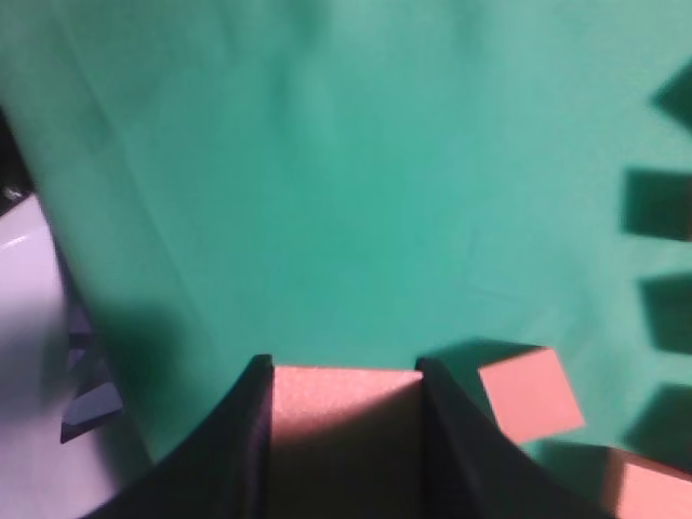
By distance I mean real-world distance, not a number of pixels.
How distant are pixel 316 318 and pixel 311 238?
42mm

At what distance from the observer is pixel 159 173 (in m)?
0.317

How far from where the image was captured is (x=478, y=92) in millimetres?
277

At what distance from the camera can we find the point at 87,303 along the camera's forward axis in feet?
1.006

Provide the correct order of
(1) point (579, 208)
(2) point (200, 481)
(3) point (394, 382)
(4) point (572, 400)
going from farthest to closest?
(1) point (579, 208) > (4) point (572, 400) > (3) point (394, 382) > (2) point (200, 481)

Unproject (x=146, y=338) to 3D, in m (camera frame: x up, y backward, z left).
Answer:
(-0.055, -0.294, 0.111)

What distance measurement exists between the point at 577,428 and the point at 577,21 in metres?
0.198

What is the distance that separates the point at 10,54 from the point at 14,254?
139 mm

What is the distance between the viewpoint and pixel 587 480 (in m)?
0.227

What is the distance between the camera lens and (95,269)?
1.022 feet

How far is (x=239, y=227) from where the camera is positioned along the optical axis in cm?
29.4

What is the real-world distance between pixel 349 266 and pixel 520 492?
20.5 cm

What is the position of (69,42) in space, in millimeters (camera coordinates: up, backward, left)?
(132, -359, 187)

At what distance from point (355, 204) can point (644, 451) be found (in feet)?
0.560

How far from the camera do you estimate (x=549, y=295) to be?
245 millimetres

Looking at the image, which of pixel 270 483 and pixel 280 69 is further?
pixel 280 69

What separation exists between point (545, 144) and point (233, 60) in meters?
0.188

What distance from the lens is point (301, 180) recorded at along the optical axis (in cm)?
29.1

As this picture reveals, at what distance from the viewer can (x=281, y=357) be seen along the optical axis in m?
0.274

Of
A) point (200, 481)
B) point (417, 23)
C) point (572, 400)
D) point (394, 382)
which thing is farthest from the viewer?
point (417, 23)

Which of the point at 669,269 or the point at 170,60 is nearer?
the point at 669,269

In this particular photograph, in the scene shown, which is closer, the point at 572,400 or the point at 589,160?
the point at 572,400

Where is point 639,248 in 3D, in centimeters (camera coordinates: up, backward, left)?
(-0.4, -23.9, -13.0)
